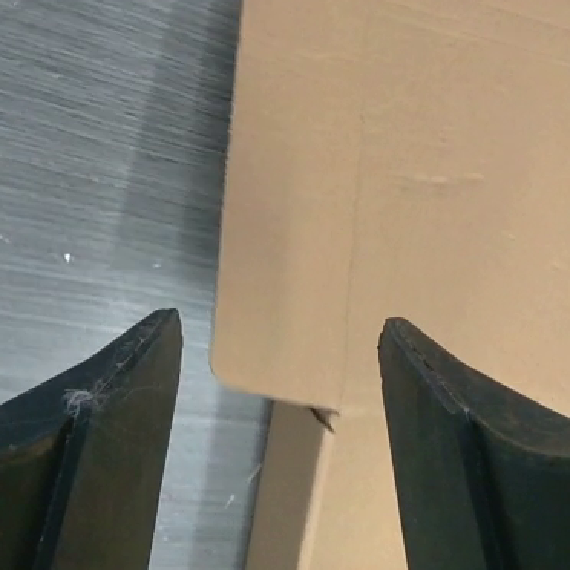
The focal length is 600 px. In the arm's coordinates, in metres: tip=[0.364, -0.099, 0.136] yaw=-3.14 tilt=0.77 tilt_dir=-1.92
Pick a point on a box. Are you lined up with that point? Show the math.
Box: pixel (501, 135)
Going straight down, the gripper lands at: (215, 266)
Gap right in the picture ≈ 0.133 m
Gap up in the picture ≈ 0.048 m
Picture right, in the arm's axes = (cos(yaw), sin(yaw)) = (cos(-3.14), sin(-3.14)) = (-1.000, -0.002)
Picture up, in the arm's axes = (-sin(yaw), cos(yaw)) = (0.002, -1.000)
Move = gap right * picture right + gap up * picture up = 0.133 * (-1.000, -0.002) + 0.048 * (0.002, -1.000) = (-0.133, -0.048) m
New position = tip + move = (0.364, -0.099) + (-0.133, -0.048) = (0.231, -0.147) m
Length of the move = sqrt((-0.133)^2 + (-0.048)^2) = 0.141 m
Lined up (within 0.02 m)? 0.141 >= 0.02, so no
